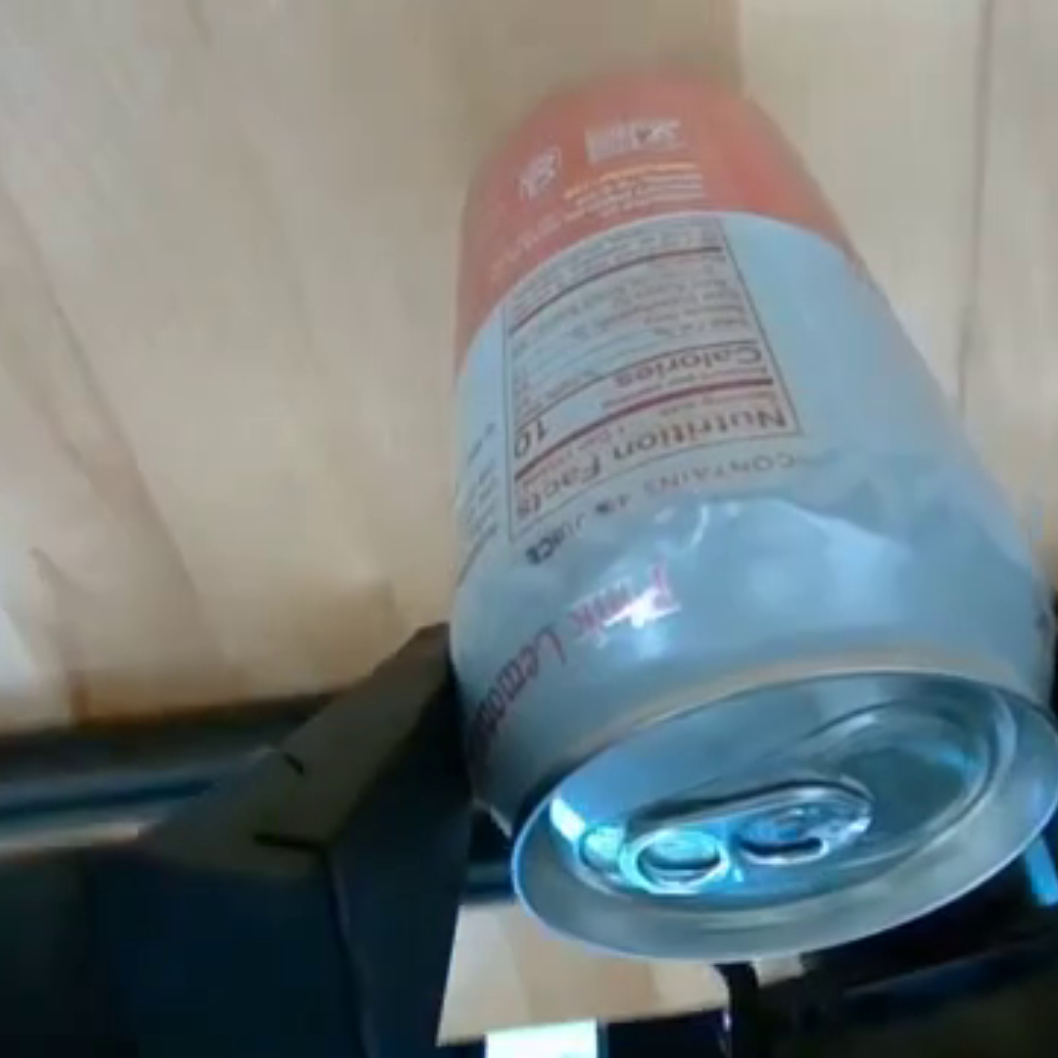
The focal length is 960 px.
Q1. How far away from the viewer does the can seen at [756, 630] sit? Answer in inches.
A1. 3.1 in

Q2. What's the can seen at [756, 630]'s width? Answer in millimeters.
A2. 52 mm

